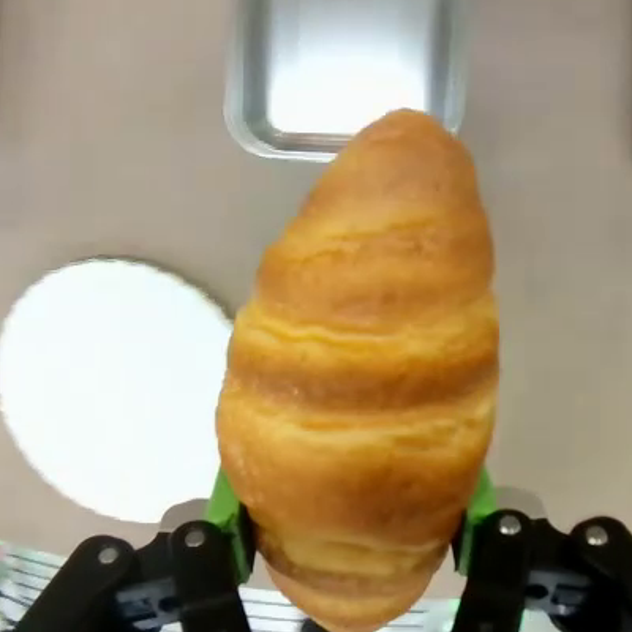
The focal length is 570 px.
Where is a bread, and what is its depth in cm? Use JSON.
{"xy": [362, 372], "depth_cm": 9.9}
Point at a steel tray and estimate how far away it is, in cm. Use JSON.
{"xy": [346, 32], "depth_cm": 34.3}
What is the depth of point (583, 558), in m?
0.092
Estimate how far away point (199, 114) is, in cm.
36.4
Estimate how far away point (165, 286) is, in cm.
38.4
